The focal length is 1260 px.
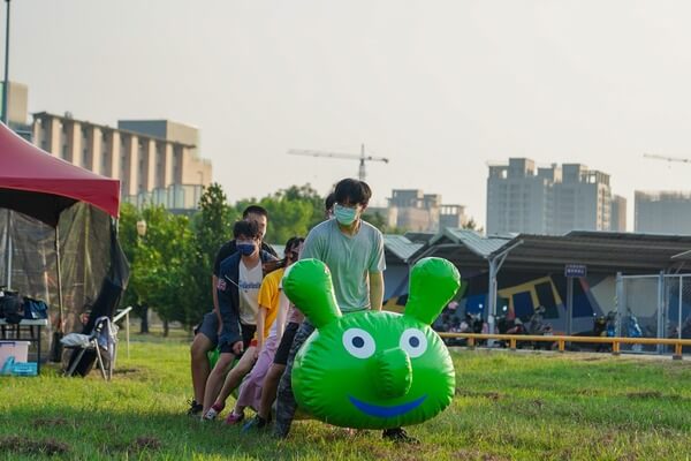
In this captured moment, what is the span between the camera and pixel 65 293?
19.0m

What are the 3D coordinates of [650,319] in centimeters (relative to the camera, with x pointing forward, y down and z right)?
(3547, 251, 856)

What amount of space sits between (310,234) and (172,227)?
48.7 m

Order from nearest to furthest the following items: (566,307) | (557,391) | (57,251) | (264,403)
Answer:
(264,403) → (557,391) → (57,251) → (566,307)

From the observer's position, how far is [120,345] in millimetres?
28312

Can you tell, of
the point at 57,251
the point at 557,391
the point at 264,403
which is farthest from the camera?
the point at 57,251

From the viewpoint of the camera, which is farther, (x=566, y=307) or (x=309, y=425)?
(x=566, y=307)

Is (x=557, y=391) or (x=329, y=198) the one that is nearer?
(x=329, y=198)

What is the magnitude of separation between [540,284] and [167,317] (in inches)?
597

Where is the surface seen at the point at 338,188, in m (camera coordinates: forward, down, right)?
(8.96, -0.30, -0.05)

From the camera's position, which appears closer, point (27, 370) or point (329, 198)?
point (329, 198)

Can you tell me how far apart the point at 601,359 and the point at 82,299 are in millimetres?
10399

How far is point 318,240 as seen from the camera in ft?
29.4

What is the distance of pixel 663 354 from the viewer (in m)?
28.9

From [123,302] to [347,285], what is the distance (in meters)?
43.8

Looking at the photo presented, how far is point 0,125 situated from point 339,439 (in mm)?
9563

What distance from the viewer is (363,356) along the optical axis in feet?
26.7

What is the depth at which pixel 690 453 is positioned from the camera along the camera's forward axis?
8281 mm

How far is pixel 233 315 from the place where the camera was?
34.1 ft

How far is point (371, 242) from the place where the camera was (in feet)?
29.8

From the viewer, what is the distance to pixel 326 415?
8.17 metres

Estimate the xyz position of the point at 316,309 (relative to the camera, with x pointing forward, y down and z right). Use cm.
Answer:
(835, 52, -19)

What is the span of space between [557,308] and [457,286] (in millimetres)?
31841
